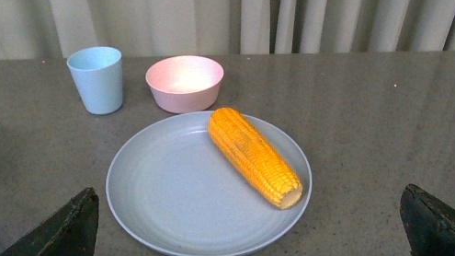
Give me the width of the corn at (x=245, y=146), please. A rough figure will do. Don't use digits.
five centimetres
